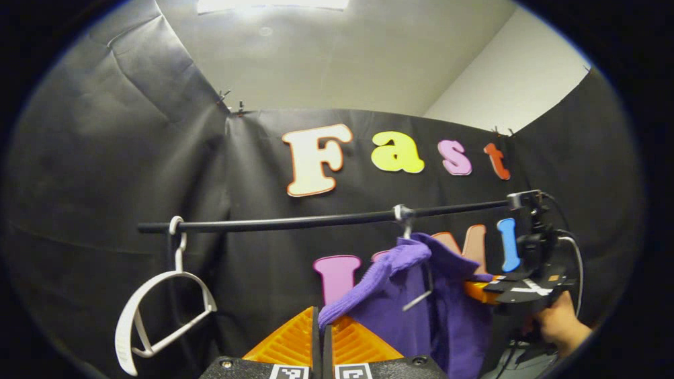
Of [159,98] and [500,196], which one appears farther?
[500,196]

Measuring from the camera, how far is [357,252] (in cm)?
66.8

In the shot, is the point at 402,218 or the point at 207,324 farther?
the point at 207,324

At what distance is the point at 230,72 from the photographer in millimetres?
1485

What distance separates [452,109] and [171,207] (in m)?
2.46

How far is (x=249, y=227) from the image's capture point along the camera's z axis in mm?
266

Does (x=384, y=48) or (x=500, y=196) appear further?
(x=384, y=48)

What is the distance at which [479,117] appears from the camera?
1.59 metres

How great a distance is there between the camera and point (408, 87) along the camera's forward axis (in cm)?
194.9

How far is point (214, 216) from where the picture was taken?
54.1 centimetres

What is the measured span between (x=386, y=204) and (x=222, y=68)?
185.3cm

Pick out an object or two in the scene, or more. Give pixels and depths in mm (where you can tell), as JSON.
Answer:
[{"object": "black rail", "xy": [321, 220], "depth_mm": 298}, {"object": "empty white hanger", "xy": [160, 311]}, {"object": "purple garment", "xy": [422, 304]}]

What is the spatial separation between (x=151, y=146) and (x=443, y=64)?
7.795ft

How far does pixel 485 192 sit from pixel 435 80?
5.479 feet

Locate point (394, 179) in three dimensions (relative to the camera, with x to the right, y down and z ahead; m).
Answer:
(0.227, -0.048, 0.820)

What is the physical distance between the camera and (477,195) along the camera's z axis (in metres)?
0.86

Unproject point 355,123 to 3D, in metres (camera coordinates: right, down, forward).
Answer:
(0.086, -0.345, 0.942)

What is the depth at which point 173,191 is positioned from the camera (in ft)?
1.30
